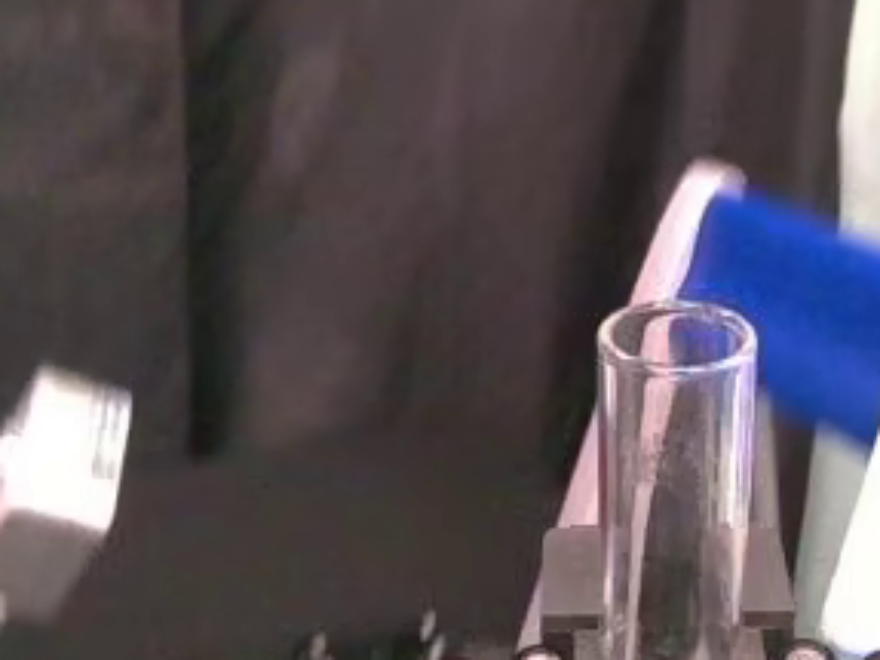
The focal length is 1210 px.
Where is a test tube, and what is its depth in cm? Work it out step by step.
Location: (682, 597)
Edge pixels: (605, 554), (743, 554)
Span in the image = 743 - 605 = 138 px
Physical span ≈ 1.6 cm
Depth = focal length * physical span / span in the image = 1210 * 1.6 / 138 = 14.0 cm
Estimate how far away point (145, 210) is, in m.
0.74
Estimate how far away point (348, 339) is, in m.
0.85
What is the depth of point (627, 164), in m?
0.89
